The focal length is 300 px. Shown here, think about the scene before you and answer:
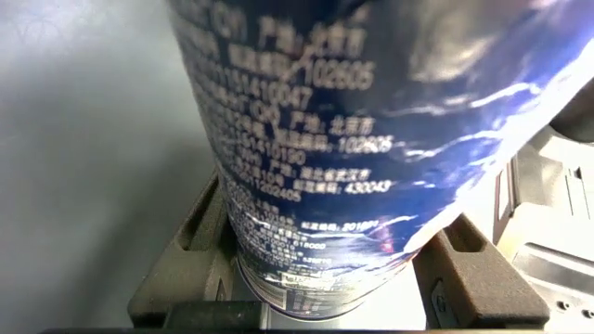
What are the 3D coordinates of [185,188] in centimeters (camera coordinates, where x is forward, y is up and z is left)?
(16.5, -0.9, 6.0)

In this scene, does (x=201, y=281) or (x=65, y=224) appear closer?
(x=201, y=281)

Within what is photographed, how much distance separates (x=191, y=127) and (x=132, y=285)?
9.3 cm

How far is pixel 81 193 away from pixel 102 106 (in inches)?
2.29

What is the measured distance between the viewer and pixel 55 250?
14.0 centimetres

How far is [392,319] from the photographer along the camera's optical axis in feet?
0.47

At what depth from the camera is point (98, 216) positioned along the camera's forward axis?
15.1 centimetres

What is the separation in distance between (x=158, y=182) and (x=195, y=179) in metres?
0.02

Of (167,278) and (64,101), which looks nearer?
(167,278)

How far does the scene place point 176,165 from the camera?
171mm

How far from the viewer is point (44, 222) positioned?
146mm

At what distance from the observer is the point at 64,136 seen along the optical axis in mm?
170

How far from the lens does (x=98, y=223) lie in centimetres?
15.0

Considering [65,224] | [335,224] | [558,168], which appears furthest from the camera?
[558,168]

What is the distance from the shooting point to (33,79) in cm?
18.4

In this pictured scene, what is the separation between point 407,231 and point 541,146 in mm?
497

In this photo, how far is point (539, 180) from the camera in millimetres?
406

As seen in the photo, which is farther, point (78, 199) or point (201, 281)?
point (78, 199)

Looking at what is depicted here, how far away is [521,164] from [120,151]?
18.54 inches

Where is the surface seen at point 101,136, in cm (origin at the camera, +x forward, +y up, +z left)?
(17.4, 2.1, 11.1)

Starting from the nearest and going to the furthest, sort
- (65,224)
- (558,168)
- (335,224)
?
(335,224) → (65,224) → (558,168)

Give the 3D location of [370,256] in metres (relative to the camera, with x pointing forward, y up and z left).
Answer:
(0.068, -0.019, -0.016)

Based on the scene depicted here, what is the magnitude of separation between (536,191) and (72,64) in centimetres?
50.7
